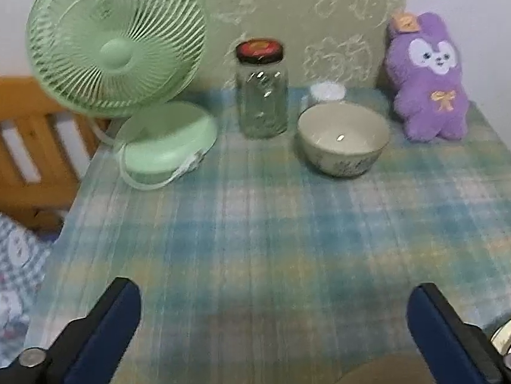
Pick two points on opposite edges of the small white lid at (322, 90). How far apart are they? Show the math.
True size ≈ 5.8 cm
Opposite edges: (309, 92), (346, 89)
Size in pixels = √((346 - 309)² + (92 - 89)²) = 37 px
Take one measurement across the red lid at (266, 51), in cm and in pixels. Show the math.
True size ≈ 6.8 cm
Opposite edges: (235, 51), (283, 51)
Size in pixels = 283 - 235 = 48 px
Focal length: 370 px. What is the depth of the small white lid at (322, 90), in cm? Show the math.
Distance = focal length × true size / size in pixels = 370 × 5.8 / 37 = 58.0 cm
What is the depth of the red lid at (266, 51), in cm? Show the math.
Distance = focal length × true size / size in pixels = 370 × 6.8 / 48 = 52.4 cm
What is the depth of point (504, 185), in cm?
48.8
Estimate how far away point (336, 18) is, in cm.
58.1
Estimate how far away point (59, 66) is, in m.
0.35
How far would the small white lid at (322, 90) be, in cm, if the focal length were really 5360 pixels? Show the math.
Distance = focal length × true size / size in pixels = 5360 × 5.8 / 37 = 840.2 cm
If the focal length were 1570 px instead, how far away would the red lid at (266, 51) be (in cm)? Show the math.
Distance = focal length × true size / size in pixels = 1570 × 6.8 / 48 = 222.4 cm
